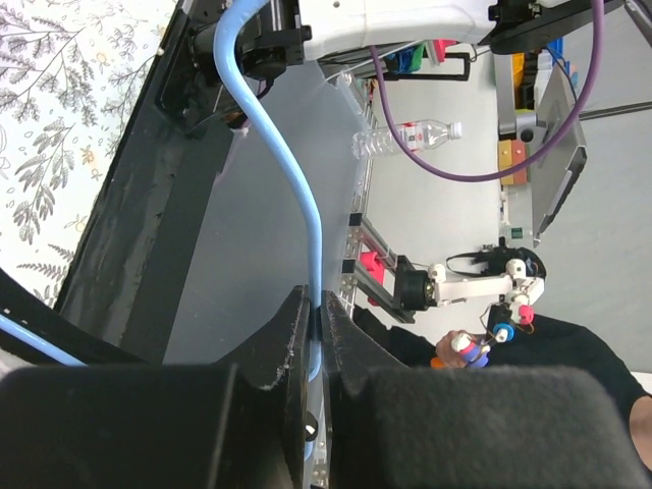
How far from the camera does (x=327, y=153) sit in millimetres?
773

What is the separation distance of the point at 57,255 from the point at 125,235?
0.066 meters

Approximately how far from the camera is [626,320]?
1969 millimetres

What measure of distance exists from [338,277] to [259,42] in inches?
19.67

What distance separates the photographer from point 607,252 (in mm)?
2100

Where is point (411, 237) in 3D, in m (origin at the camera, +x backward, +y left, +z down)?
(-2.358, -0.548, -0.061)

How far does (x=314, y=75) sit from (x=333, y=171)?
7.10 inches

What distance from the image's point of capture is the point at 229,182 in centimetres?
52.1

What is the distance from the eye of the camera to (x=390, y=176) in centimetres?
250.9

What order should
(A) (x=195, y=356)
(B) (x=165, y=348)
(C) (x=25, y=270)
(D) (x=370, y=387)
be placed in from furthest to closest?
1. (A) (x=195, y=356)
2. (B) (x=165, y=348)
3. (C) (x=25, y=270)
4. (D) (x=370, y=387)

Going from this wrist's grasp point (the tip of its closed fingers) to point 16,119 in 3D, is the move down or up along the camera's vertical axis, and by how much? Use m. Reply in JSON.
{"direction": "up", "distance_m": 0.117}

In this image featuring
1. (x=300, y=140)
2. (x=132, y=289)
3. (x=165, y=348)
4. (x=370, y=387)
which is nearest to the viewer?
(x=370, y=387)

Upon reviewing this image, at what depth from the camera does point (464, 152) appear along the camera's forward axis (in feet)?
7.737

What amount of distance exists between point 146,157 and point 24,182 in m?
0.121

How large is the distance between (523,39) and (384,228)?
6.727 feet

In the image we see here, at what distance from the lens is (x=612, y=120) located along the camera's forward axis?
7.655 feet

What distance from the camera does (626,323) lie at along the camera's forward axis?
6.444ft

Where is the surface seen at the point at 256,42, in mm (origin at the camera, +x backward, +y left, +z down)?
(-388, 61, -201)

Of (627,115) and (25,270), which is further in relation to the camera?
(627,115)

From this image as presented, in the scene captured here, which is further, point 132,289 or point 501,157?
point 501,157

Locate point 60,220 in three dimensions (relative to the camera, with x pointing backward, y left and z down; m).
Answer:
(-0.330, 0.215, -0.023)

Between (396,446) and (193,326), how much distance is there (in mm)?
457

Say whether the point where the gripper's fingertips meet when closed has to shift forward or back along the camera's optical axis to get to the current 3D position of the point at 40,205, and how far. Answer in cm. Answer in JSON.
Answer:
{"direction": "forward", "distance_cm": 16.7}

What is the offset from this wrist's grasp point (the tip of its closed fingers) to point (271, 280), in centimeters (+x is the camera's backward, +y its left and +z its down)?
(-44.9, 6.8, 3.0)

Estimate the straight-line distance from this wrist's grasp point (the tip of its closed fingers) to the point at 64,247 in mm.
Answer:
280

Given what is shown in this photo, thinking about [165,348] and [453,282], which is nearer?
[165,348]

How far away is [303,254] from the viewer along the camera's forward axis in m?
0.682
